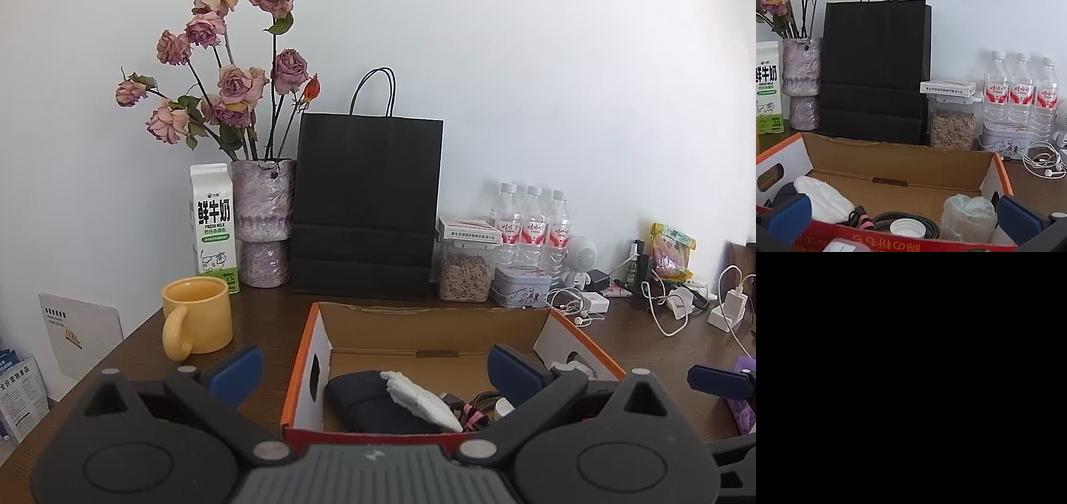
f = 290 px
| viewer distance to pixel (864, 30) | 24.5 in. |
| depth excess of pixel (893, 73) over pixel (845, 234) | 15.5 in. |
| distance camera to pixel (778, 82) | 25.7 in. |
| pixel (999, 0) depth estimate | 25.1 in. |
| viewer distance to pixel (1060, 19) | 24.3 in. |
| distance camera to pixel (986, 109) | 25.6 in. |
